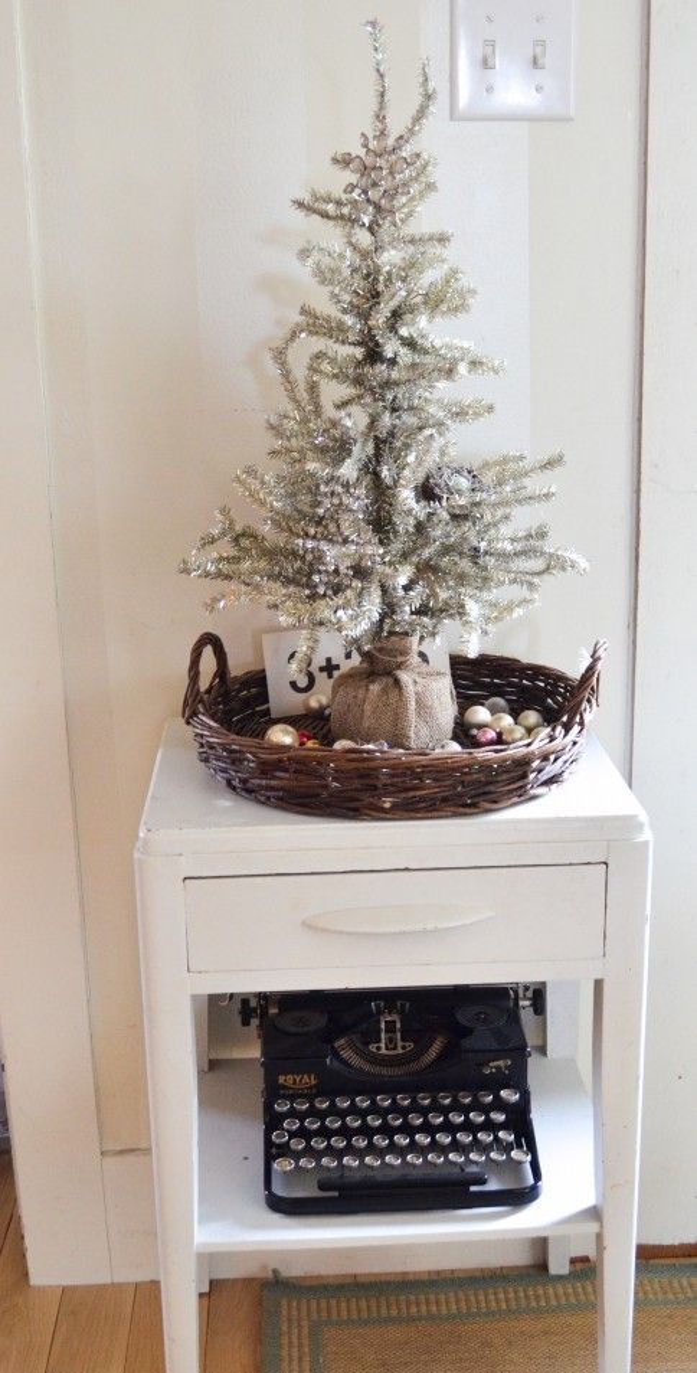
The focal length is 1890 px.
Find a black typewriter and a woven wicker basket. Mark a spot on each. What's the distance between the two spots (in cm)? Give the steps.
Black typewriter: pixel (396, 1099), depth ≈ 212.8 cm
Woven wicker basket: pixel (392, 770), depth ≈ 188.2 cm
Offset in the image plane ≈ 38.2 cm
Depth offset = 212.8 − 188.2 = 24.6 cm
Total distance = √(offset in the image plane² + depth offset²) = √(38.2² + 24.6²) = 45.4 cm
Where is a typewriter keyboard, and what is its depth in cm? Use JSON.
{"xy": [401, 1150], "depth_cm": 208.9}
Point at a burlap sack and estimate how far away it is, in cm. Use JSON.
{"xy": [393, 698], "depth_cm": 197.6}
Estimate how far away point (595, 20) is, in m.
2.131
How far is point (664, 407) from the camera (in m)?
2.232
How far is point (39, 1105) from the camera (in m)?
2.410
